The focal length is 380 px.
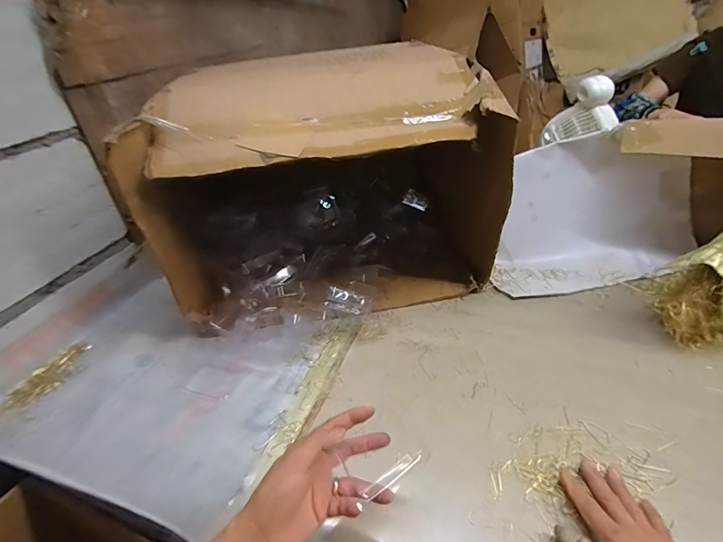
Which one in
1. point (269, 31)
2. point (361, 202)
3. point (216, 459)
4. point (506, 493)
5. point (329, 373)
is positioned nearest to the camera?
point (506, 493)

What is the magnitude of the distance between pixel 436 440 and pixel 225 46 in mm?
1017

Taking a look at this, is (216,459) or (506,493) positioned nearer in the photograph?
(506,493)

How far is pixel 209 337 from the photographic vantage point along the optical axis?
675 millimetres

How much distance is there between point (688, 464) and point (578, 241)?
17.38 inches

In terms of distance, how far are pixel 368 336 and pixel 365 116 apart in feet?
1.18

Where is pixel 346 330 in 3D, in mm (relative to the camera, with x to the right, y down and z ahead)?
(-26, 105, 673)

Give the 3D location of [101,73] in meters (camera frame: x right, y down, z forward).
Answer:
(-0.464, -0.353, 0.679)

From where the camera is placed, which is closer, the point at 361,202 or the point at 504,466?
the point at 504,466

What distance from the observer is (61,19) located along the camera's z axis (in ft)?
1.96

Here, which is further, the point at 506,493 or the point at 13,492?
the point at 13,492

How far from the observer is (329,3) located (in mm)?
1366

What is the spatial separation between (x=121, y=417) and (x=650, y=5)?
2.48 meters

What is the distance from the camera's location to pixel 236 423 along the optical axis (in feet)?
1.72

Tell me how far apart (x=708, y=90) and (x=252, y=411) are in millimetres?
1634

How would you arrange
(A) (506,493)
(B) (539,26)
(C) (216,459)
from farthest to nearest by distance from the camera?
(B) (539,26), (C) (216,459), (A) (506,493)

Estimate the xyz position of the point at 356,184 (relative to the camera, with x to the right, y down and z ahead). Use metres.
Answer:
(-0.011, -0.206, 0.900)

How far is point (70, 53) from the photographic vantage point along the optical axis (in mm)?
620

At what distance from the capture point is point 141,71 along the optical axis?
75.5 cm

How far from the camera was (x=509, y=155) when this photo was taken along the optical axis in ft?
1.91

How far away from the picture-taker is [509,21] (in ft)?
5.12

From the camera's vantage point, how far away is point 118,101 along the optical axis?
725 mm

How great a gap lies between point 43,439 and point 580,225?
966mm
